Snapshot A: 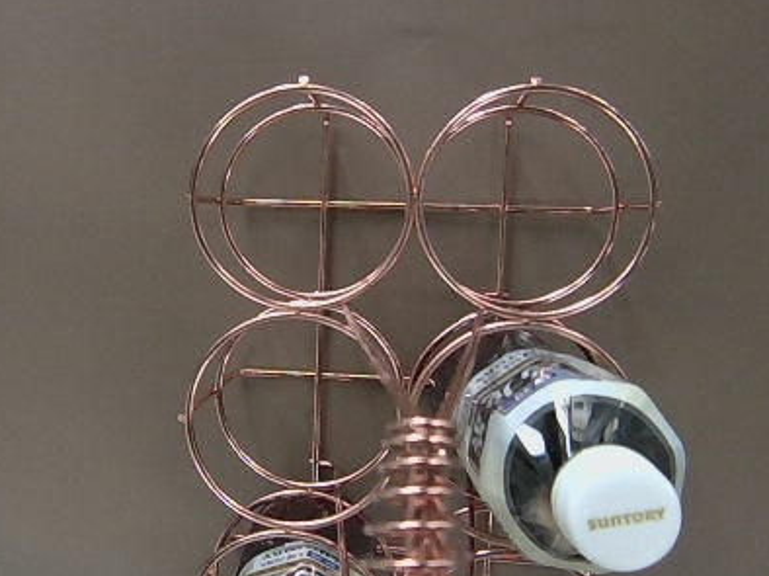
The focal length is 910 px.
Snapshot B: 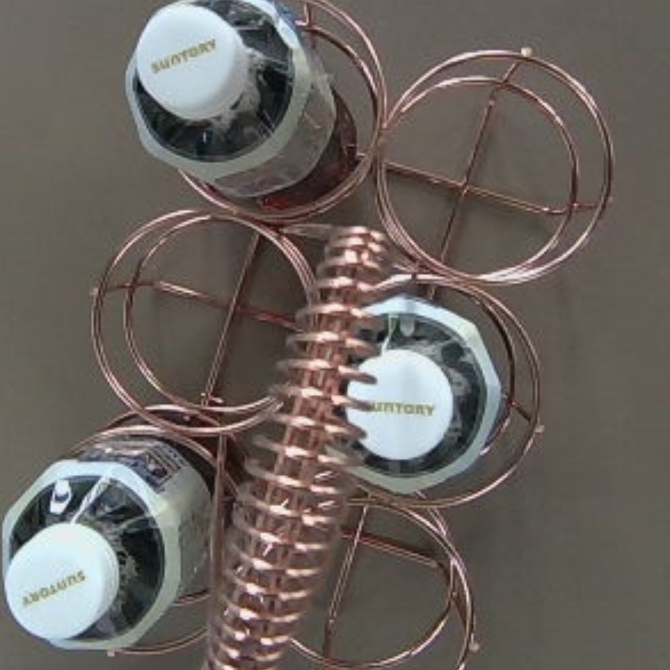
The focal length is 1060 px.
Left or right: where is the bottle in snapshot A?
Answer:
right
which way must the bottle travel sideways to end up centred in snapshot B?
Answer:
right
